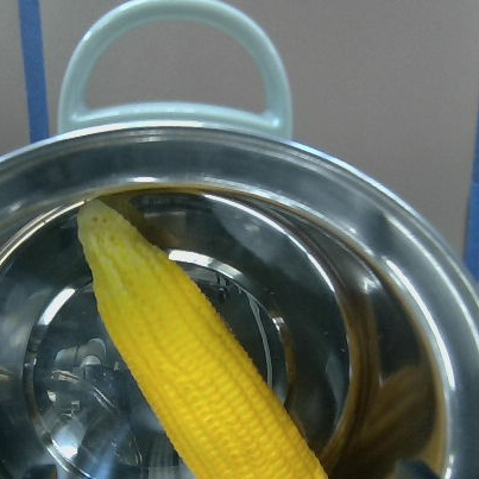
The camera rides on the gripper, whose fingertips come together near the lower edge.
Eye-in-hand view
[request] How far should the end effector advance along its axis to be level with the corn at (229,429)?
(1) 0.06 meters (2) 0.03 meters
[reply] 1
